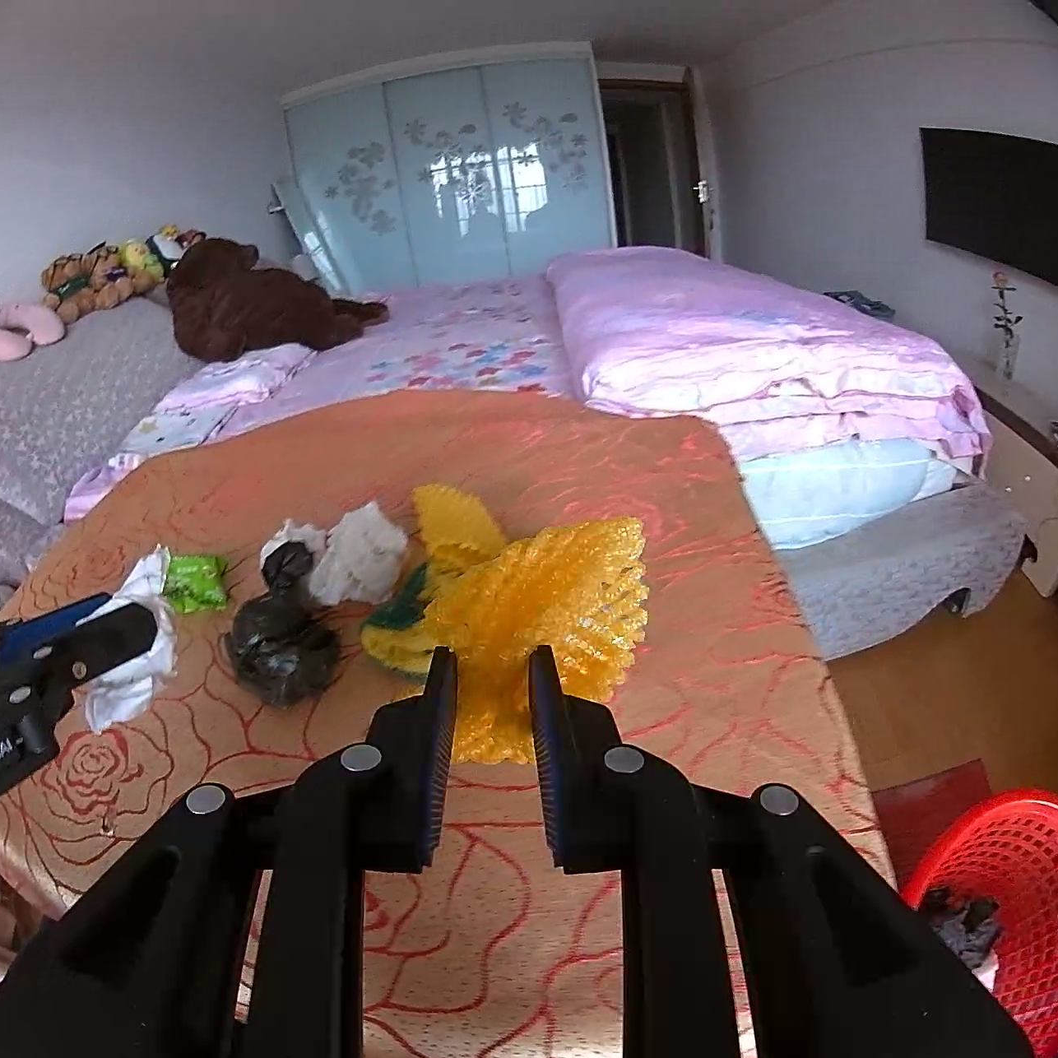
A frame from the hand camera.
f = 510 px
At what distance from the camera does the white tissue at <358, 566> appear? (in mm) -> 244 millimetres
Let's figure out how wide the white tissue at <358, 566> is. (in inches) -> 1.6 inches
